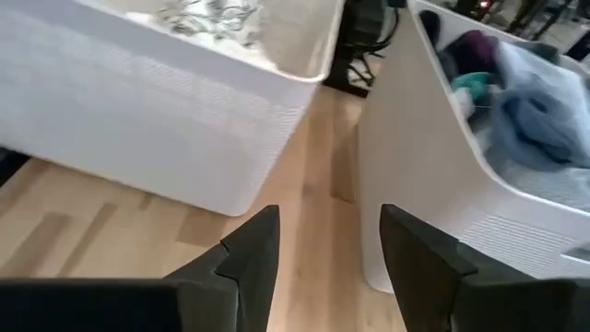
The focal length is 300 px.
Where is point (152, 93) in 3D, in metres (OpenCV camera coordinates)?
(-0.109, -0.055, 0.222)

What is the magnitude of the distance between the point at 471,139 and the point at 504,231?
0.258 ft

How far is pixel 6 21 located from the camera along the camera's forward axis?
0.19m

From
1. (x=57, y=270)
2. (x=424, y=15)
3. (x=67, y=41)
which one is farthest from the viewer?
(x=424, y=15)

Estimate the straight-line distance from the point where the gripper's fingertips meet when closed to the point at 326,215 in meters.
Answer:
0.31

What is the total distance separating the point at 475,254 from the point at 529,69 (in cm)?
31.2

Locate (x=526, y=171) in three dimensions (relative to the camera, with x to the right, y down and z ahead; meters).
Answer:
(0.177, 0.003, 0.229)

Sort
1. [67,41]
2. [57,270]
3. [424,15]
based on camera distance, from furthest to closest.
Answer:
[424,15] > [57,270] > [67,41]

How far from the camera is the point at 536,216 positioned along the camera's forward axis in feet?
0.70

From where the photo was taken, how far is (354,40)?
56.1 centimetres

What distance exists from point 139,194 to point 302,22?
1.081ft

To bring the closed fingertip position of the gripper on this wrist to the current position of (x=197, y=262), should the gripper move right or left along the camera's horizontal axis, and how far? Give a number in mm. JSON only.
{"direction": "left", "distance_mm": 33}

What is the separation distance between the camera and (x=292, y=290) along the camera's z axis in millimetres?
328

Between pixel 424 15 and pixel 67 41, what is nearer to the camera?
pixel 67 41

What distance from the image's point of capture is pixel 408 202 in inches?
11.52

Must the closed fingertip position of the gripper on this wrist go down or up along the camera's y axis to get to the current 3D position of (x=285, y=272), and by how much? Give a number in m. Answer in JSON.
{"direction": "down", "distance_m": 0.101}

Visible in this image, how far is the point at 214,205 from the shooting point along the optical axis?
0.34m

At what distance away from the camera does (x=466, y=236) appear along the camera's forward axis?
9.63 inches

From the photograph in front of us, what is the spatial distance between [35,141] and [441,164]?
15.30 inches

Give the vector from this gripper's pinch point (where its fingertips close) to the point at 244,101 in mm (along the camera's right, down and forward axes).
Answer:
(-49, -66, 108)

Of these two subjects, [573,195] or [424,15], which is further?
[424,15]

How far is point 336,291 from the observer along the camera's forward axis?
34.2cm

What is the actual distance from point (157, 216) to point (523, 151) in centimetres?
35.6

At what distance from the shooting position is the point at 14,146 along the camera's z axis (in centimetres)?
30.9

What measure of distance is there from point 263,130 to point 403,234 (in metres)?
0.17

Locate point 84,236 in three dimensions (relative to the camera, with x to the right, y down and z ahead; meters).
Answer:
(-0.216, 0.070, 0.299)

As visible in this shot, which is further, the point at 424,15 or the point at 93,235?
the point at 424,15
